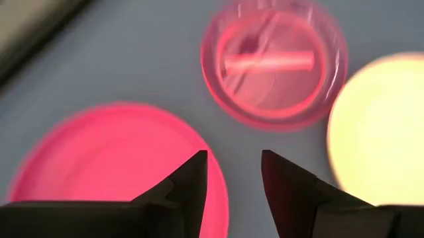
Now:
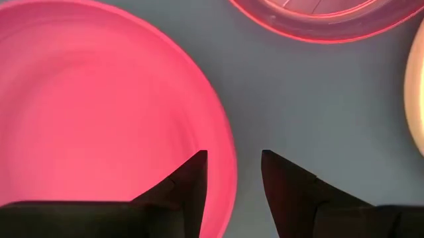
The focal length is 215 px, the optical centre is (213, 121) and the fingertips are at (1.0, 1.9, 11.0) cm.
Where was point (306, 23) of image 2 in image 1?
[265, 117]
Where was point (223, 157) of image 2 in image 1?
[219, 199]
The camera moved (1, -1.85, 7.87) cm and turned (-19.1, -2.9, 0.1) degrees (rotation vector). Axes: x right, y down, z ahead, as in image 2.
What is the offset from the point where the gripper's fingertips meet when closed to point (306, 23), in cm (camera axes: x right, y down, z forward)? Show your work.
Match in image 1: (265, 117)
Lens distortion: small
Corrected for the turn = (265, 117) rotated by (19.1, 2.9, -0.1) degrees = (281, 41)
Shift in x = 281 − 306 = -25 px
Pixels from centre = 281 − 213 = 68 px
Depth = (focal length × move right − pixels from centre × move ahead) / shift = (215 × 1 − 68 × 7.87) / (-25) = (215 − 535.16) / (-25) = -320.16 / (-25) = 12.8 cm
Right of the camera = (x − centre x) × depth / focal length = (306 − 213) × 12.8 / 215 = 5.5 cm
Down from the camera = (y − centre y) × depth / focal length = (23 − 121) × 12.8 / 215 = -5.8 cm
Offset = (right, down, depth) − fingertips = (5.5, -5.8, 12.8) − (1.0, 1.9, 11.0) = (4.5, -7.7, 1.8) cm
Is that point where the fingertips would close? no
